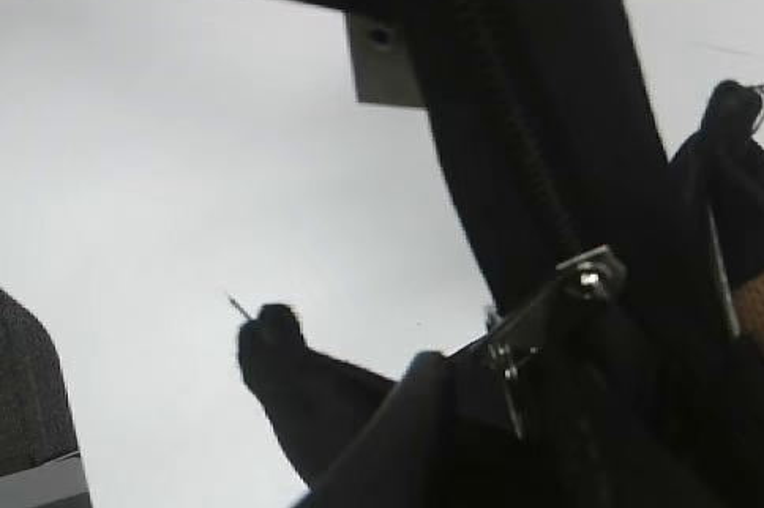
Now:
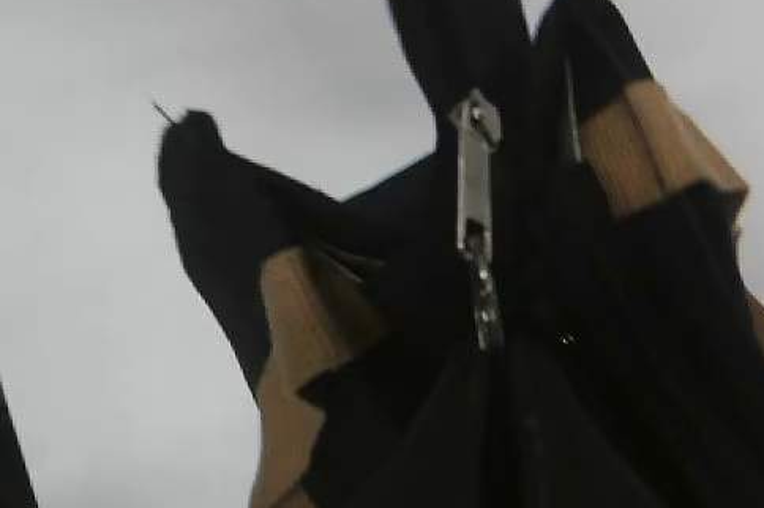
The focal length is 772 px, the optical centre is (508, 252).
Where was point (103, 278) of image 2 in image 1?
[202, 444]
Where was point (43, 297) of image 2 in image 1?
[141, 466]
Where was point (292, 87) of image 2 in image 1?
[394, 227]
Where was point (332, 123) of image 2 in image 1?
[435, 263]
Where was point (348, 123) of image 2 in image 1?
[452, 262]
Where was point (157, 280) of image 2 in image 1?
[256, 444]
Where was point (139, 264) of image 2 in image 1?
[238, 427]
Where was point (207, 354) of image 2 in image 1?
out of view
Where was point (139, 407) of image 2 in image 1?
out of view
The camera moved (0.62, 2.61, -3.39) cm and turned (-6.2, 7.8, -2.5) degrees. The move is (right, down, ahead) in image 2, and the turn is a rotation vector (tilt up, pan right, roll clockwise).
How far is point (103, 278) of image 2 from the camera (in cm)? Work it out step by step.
In image 1: (202, 444)
Lens distortion: small
Without the rotation = (202, 444) rotated by (6.2, -7.8, 2.5) degrees = (74, 351)
Shift in y = 351 − 278 = 73 px
Pixels from centre = 351 − 252 = 99 px
Depth = (focal length × move down − pixels from centre × move ahead) / shift = (772 × 2.61 − 99 × (-3.39)) / 73 = (2014.92 − (-335.61)) / 73 = 2350.53 / 73 = 32.2 cm
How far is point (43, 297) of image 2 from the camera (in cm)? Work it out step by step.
In image 1: (141, 466)
Lens distortion: small
Without the rotation = (141, 466) rotated by (6.2, -7.8, 2.5) degrees = (5, 372)
Shift in y = 372 − 297 = 75 px
Pixels from centre = 372 − 252 = 120 px
Depth = (focal length × move down − pixels from centre × move ahead) / shift = (772 × 2.61 − 120 × (-3.39)) / 75 = (2014.92 − (-406.8)) / 75 = 2421.72 / 75 = 32.3 cm
